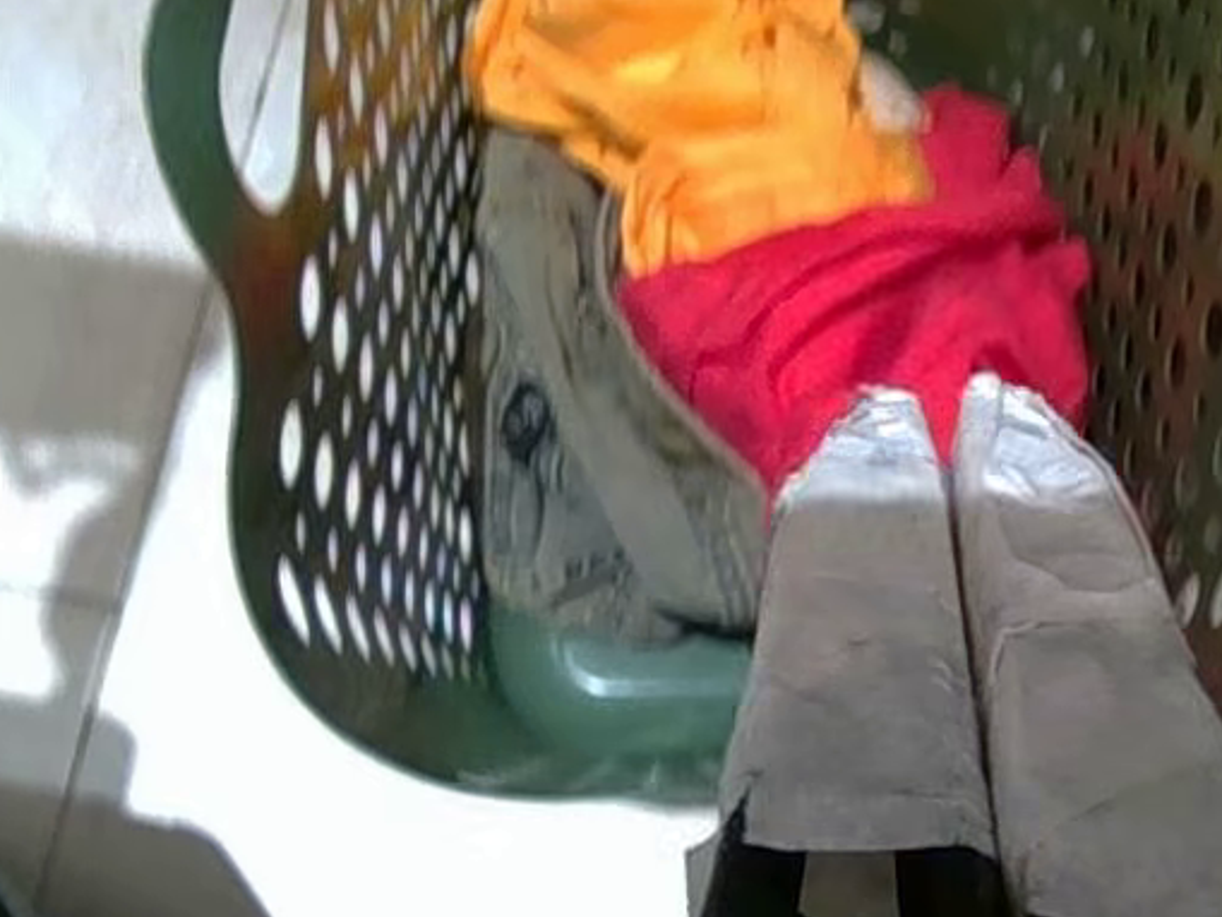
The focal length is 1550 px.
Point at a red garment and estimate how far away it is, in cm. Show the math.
Position in the image: (920, 294)
Opposite edges: (720, 434), (1063, 222)
Span in pixels = √((1063 - 720)² + (434 - 222)²) = 403 px
True span ≈ 15.2 cm
Depth = focal length × true span / span in pixels = 1550 × 15.2 / 403 = 58.5 cm
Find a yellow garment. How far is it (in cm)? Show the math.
Position in the image: (666, 46)
Opposite edges: (554, 137), (843, 7)
Span in pixels = √((843 - 554)² + (137 - 7)²) = 317 px
True span ≈ 12.9 cm
Depth = focal length × true span / span in pixels = 1550 × 12.9 / 317 = 63.1 cm
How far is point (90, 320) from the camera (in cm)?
68.8
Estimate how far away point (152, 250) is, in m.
0.70
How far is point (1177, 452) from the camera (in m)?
0.49
